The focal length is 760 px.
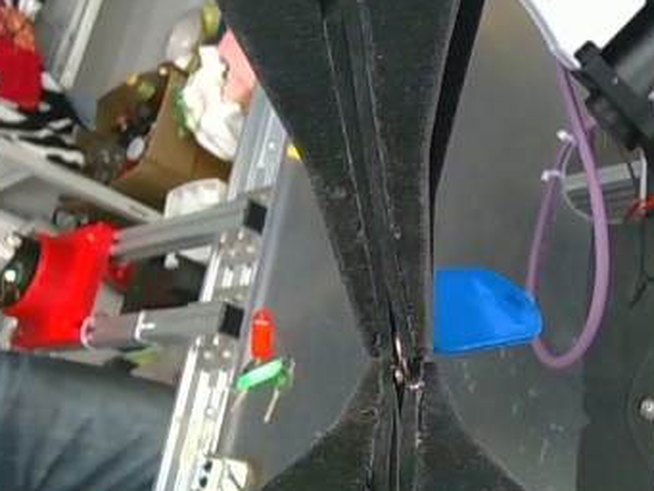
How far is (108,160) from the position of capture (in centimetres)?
219.3

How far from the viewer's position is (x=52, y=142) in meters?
2.002

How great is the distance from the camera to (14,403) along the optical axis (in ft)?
3.437

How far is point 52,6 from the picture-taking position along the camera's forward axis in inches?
84.46

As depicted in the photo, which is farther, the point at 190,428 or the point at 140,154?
the point at 140,154

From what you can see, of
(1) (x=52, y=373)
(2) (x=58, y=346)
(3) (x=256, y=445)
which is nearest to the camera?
(3) (x=256, y=445)

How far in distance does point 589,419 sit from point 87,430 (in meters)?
0.775

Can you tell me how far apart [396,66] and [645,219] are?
1.475 feet

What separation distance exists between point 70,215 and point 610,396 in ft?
6.738

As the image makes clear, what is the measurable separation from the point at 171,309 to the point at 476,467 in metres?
0.769

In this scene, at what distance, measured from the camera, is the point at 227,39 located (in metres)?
2.042

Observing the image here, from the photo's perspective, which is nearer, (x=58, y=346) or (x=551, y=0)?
(x=551, y=0)

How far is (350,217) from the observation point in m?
0.113

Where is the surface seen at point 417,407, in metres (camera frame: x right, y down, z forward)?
(0.014, 0.025, 0.112)

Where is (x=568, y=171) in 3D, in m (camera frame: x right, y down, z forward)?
(0.185, -0.057, 0.561)

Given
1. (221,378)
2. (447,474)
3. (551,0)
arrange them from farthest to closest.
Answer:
1. (221,378)
2. (551,0)
3. (447,474)

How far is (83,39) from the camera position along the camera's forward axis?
2082 mm

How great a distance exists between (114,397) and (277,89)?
105.2 centimetres

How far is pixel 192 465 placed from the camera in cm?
74.6

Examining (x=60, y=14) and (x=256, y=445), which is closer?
(x=256, y=445)

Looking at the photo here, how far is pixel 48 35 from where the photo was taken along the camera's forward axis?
2.096m

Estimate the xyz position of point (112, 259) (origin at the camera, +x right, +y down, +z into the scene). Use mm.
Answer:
(-267, 19, 998)

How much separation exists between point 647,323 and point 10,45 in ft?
5.812
